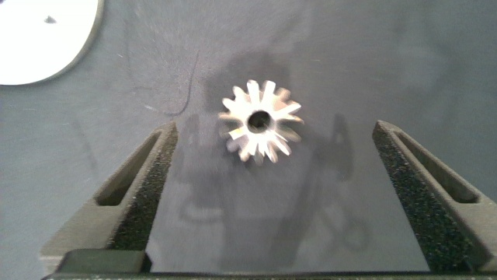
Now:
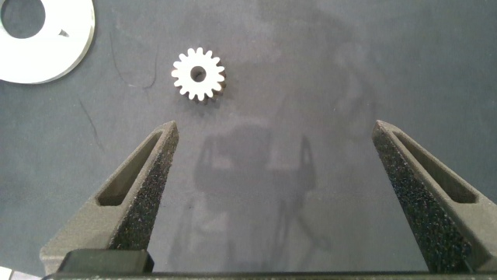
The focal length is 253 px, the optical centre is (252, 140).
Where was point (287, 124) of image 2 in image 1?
[364, 196]
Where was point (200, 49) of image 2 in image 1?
[269, 84]
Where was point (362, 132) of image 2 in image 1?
hidden
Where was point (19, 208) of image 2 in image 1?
out of view
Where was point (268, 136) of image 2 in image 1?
[333, 207]
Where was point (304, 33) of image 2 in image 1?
[426, 69]
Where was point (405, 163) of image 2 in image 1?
on the gripper
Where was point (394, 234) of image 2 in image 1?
out of view
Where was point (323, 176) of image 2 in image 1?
[393, 265]
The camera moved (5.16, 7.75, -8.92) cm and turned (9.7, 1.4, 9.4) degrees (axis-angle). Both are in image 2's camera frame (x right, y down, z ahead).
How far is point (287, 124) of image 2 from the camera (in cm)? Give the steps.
Match in image 1: (364, 196)
Lens distortion: small
Corrected for the turn = (364, 196) rotated by (-9.7, -1.4, -9.4) degrees = (373, 222)
Disparity in y = 222 - 124 = 98 px
Pixels from centre = 222 - 140 = 82 px
Depth = (focal length * move down - pixels from centre * move ahead) / disparity = (253 * 7.75 - 82 * (-8.92)) / 98 = (1960.75 - (-731.44)) / 98 = 2692.19 / 98 = 27.5 cm
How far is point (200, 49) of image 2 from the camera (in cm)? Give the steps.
Match in image 1: (269, 84)
Lens distortion: small
Corrected for the turn = (269, 84) rotated by (-9.7, -1.4, -9.4) degrees = (257, 126)
Disparity in y = 126 - 49 = 77 px
Pixels from centre = 126 - 140 = -14 px
Depth = (focal length * move down - pixels from centre * move ahead) / disparity = (253 * 7.75 - (-14) * (-8.92)) / 77 = (1960.75 - 124.88) / 77 = 1835.87 / 77 = 23.8 cm
